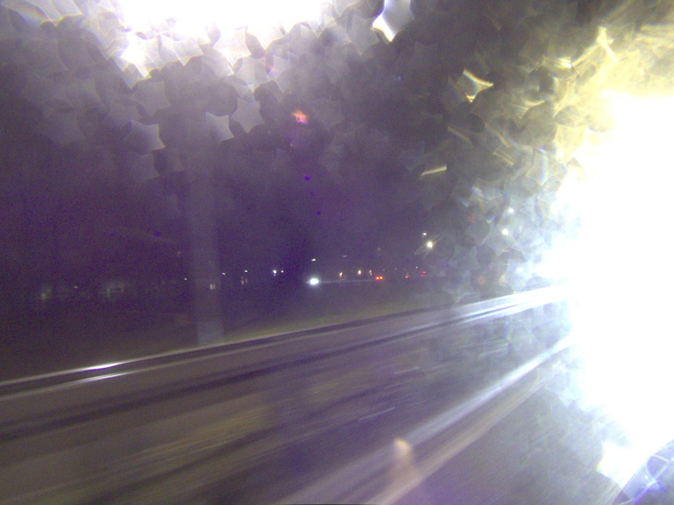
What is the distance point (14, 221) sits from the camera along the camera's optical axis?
39623 millimetres

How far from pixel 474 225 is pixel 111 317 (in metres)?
34.2

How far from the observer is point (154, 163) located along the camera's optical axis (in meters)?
72.7

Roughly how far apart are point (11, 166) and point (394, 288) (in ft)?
184

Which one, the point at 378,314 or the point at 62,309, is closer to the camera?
the point at 378,314

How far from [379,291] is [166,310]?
29.8 metres

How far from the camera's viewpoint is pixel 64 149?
2368 inches

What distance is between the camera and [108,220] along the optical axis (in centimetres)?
4179

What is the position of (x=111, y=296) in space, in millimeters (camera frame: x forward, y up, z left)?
(53466, -5427, 29033)

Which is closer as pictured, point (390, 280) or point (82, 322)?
point (390, 280)

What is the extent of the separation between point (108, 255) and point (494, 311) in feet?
152

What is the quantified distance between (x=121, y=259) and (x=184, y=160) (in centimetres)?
3265

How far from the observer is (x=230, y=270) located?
250ft

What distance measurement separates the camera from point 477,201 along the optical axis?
3248 centimetres

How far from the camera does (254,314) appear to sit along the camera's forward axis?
79.7 ft

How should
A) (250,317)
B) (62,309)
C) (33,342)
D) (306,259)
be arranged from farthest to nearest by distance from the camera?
(306,259), (62,309), (33,342), (250,317)

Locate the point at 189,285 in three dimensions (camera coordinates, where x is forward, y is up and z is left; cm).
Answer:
(6590, -507, 2341)

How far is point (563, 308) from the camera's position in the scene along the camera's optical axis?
34.3 ft

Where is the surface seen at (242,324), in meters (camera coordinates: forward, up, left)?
(19.84, -3.28, 4.49)

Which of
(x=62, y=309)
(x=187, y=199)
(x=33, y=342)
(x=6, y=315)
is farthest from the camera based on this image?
(x=187, y=199)

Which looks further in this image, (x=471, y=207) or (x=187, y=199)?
(x=187, y=199)

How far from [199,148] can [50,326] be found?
36.5 metres

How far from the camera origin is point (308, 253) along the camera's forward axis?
75730mm
